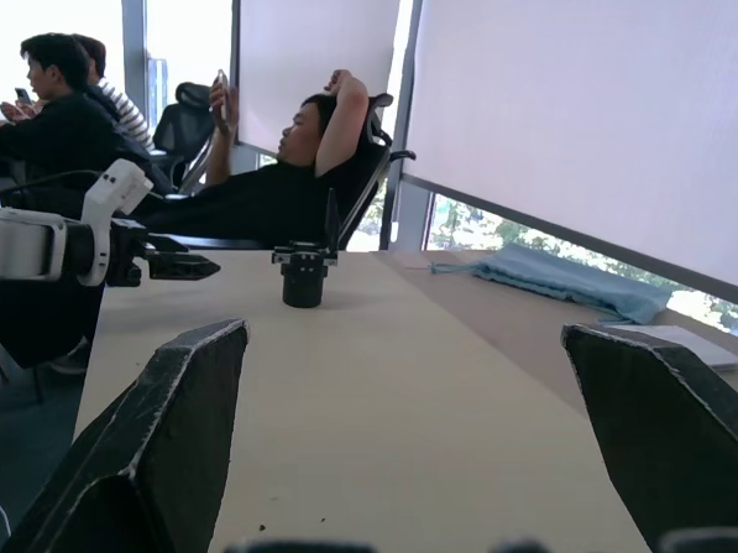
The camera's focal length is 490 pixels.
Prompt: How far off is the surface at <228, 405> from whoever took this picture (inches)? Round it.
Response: Measured from the camera, the surface at <228, 405> is 3 inches away.

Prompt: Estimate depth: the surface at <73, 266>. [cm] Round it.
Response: The surface at <73, 266> sits 44 centimeters from the camera.

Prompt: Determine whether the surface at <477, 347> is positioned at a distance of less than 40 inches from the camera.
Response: Yep.

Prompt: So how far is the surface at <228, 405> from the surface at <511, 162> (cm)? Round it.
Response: The Euclidean distance from the surface at <228, 405> to the surface at <511, 162> measures 123 centimeters.

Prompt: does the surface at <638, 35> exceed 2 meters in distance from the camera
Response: Nope.

